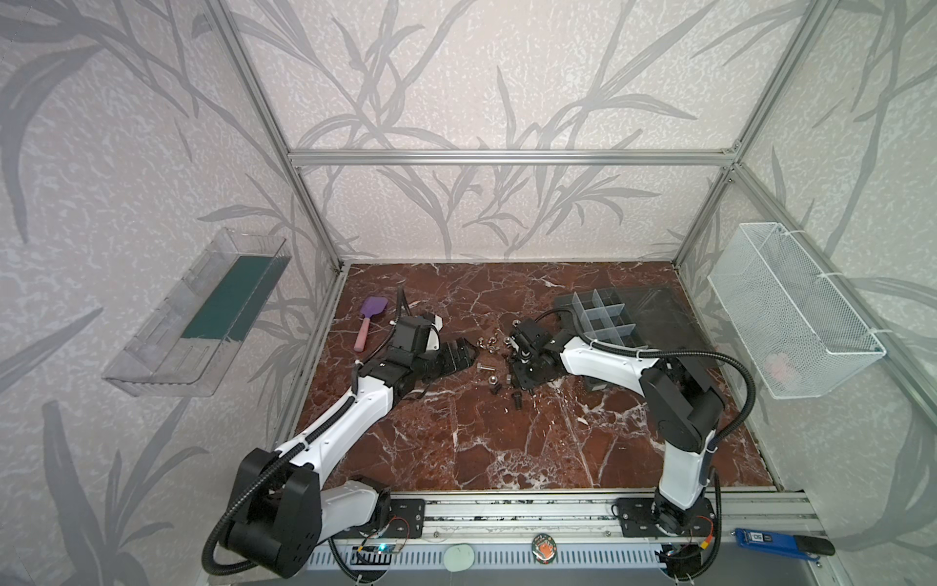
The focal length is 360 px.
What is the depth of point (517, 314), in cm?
110.6
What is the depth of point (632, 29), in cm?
77.0
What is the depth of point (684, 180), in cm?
105.5
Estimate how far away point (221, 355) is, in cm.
61.8
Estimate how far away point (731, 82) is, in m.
0.849
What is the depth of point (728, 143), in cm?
96.2
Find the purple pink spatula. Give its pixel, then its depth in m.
(371, 306), 1.101 m
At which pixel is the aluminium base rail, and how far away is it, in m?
(503, 532), 0.738 m
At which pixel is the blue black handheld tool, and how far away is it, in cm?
(796, 546), 68.5 cm
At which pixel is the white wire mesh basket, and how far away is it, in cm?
(810, 335), 62.5 cm
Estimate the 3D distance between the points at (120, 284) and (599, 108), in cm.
101.0
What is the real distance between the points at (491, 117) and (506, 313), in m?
0.545
